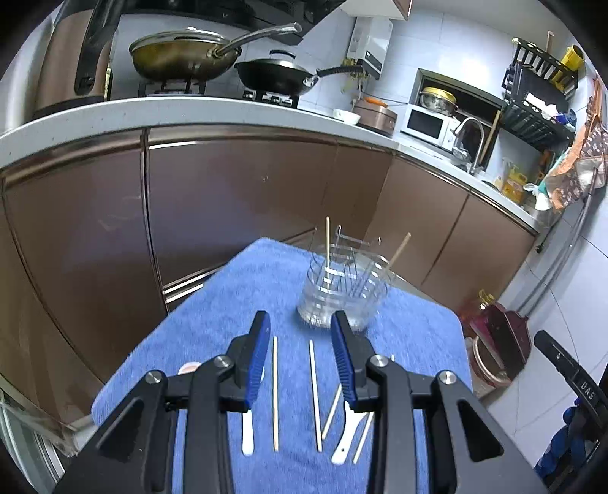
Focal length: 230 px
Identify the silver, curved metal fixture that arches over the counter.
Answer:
It is a kitchen sink faucet.
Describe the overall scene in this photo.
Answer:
A black gripper with two blue-padded fingers reaches over a blue cloth holding chopsticks, white-ended utensils and a clear container with a wire rack. Behind it is a kitchen with glossy brown cabinets and a light countertop. Pans sit on the stove, and a dish rack hangs on the tiled wall near the sink.
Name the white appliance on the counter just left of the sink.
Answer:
A microwave oven.
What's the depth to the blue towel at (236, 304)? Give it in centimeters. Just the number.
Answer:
42.2
